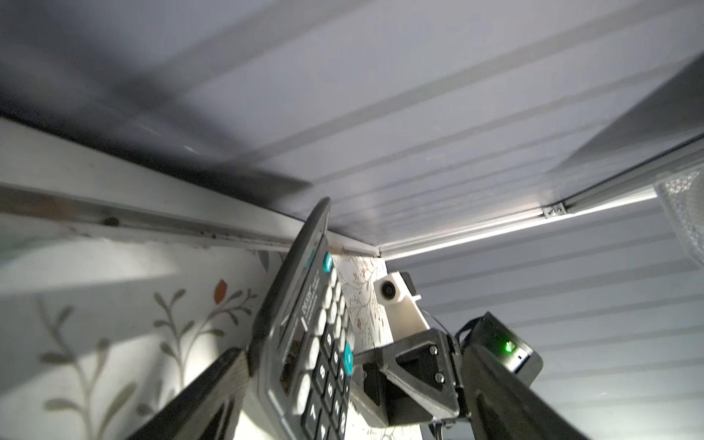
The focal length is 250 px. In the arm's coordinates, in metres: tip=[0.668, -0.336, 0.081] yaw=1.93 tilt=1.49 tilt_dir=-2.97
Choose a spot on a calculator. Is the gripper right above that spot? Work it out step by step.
Calculator: pixel (305, 335)
Spot straight below the gripper: (283, 373)
Gap right in the picture ≈ 0.012 m
Gap up in the picture ≈ 0.021 m
Picture right, in the arm's axes = (cos(yaw), sin(yaw)) = (cos(1.93), sin(1.93)) = (-0.352, 0.936)
Picture up, in the arm's axes = (-sin(yaw), cos(yaw)) = (-0.936, -0.352)
Move = gap right * picture right + gap up * picture up = 0.012 * (-0.352, 0.936) + 0.021 * (-0.936, -0.352) = (-0.024, 0.004) m
Goal = tip + move = (0.668, -0.336) + (-0.024, 0.004) = (0.644, -0.332) m
Length of the move = sqrt((-0.024)^2 + 0.004^2) = 0.024 m
Lined up (within 0.02 m)? 0.024 >= 0.02, so no
